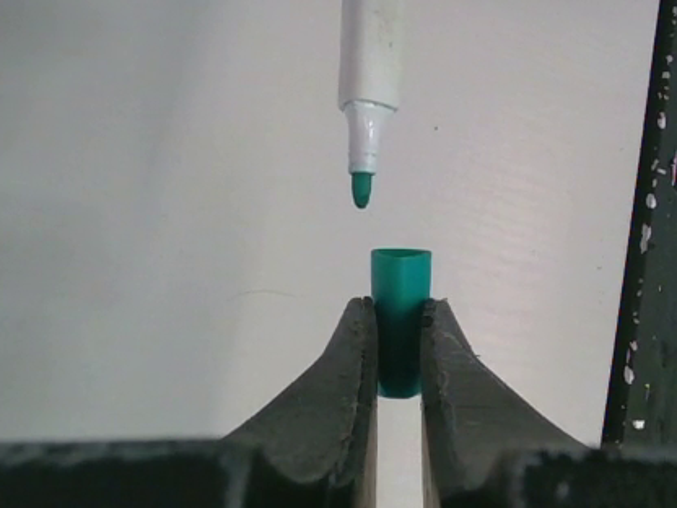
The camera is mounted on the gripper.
Query: Which has the lower depth value, the teal pen cap @ (402, 272) or the spot at (433, 235)?
Result: teal pen cap @ (402, 272)
Query: I'd like the distance from the camera to the spot at (272, 166). (Unit: inches) Just the number.
Result: 9.3
Query: camera to the spot at (404, 264) distance pls
(Unit: inches) Just the number.
Result: 5.5
